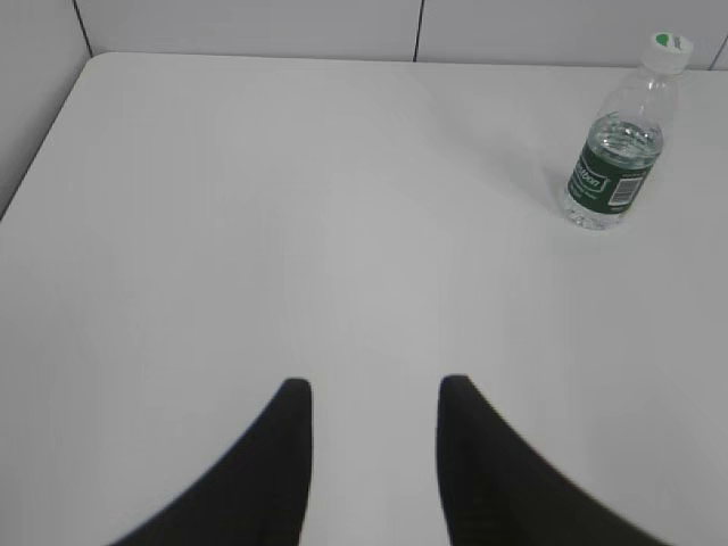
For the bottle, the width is 60 mm.
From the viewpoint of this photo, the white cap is 426 mm away.
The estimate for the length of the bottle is 174 mm.
